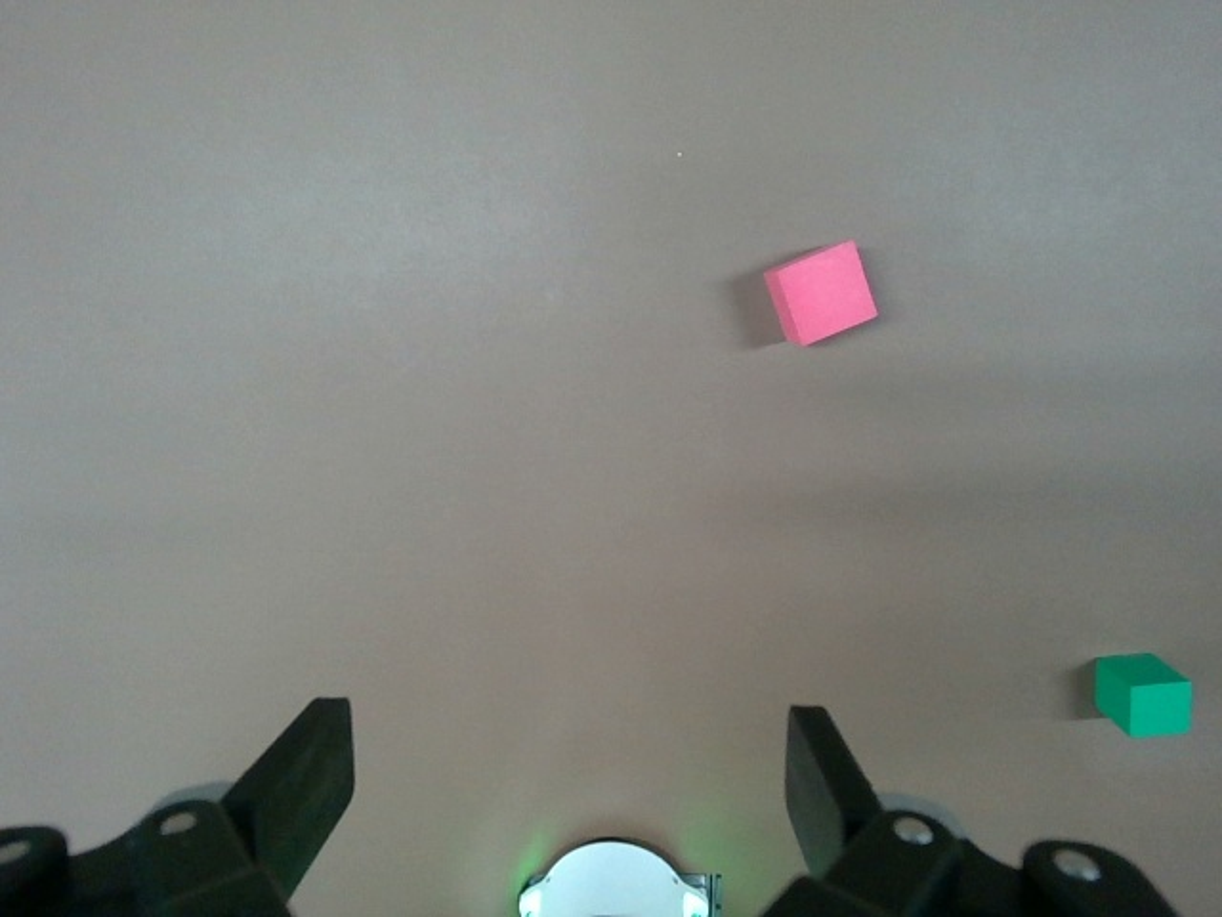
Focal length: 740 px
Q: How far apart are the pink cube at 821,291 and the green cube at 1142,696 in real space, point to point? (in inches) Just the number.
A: 17.4
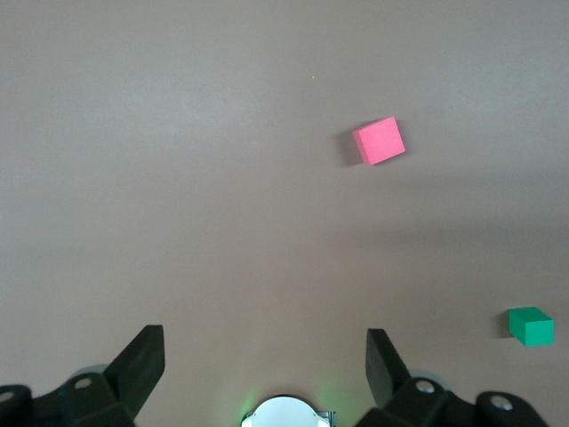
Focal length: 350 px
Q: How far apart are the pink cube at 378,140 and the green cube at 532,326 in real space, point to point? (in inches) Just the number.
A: 17.5
